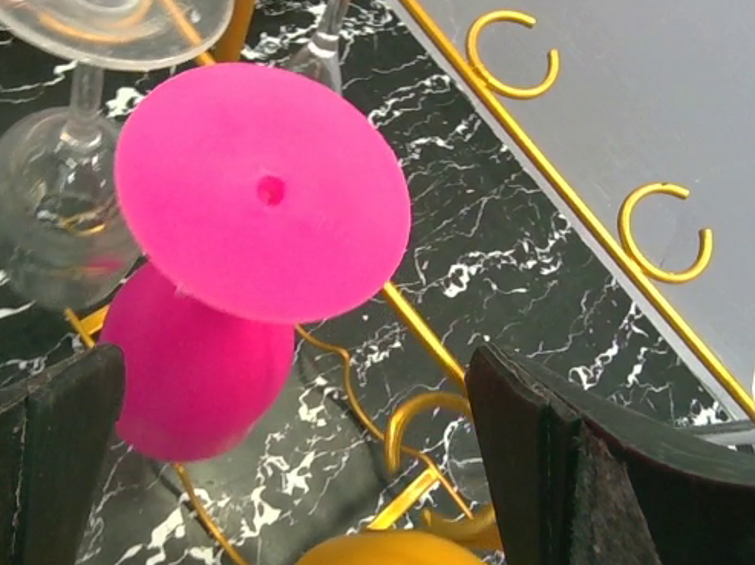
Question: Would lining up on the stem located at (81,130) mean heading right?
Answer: No.

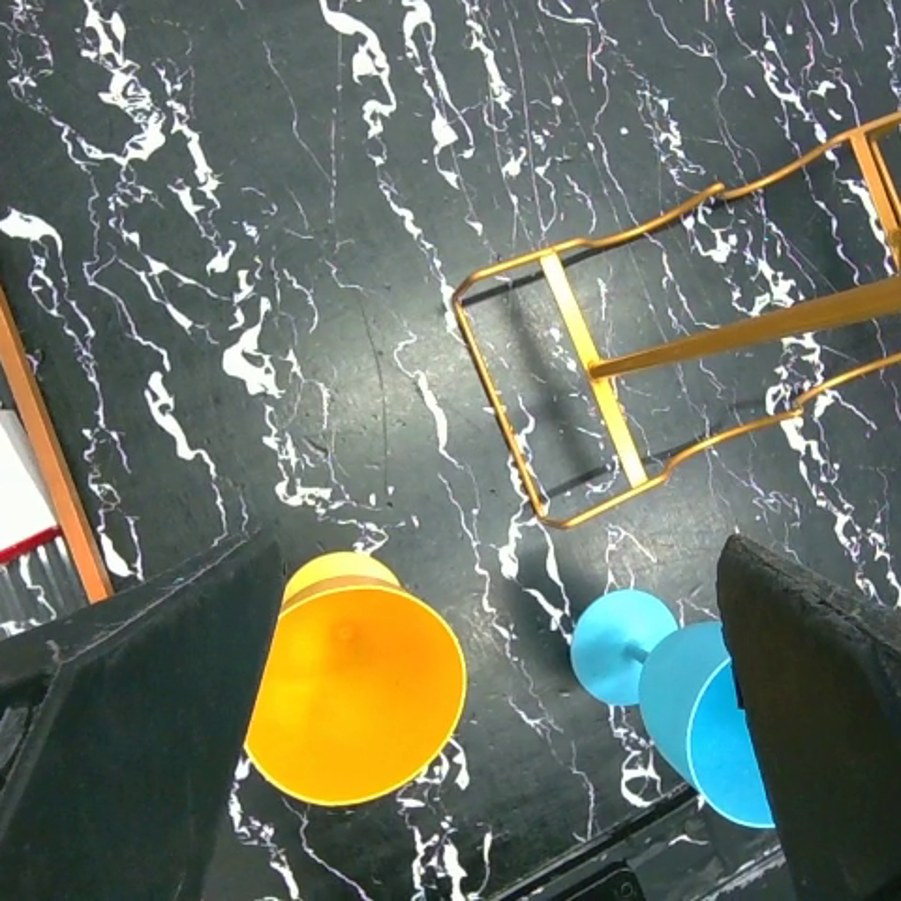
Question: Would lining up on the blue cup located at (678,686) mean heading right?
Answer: Yes.

